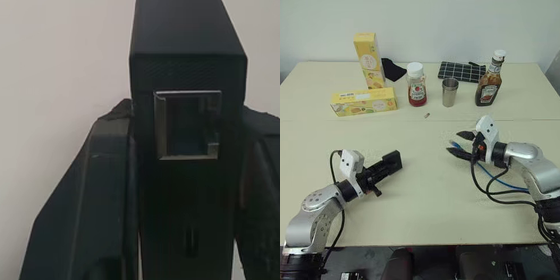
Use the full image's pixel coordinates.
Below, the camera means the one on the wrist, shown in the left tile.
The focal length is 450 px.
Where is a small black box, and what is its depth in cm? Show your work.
Location: (187, 101)
Edge pixels: (134, 135), (241, 135)
Span in the image = 241 - 134 = 107 px
Actual span ≈ 1.9 cm
Distance from the camera = focal length × actual span / span in the image = 450 × 1.9 / 107 = 8.0 cm
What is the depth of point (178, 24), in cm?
8.7
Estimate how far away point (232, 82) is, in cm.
7.7
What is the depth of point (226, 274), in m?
0.089
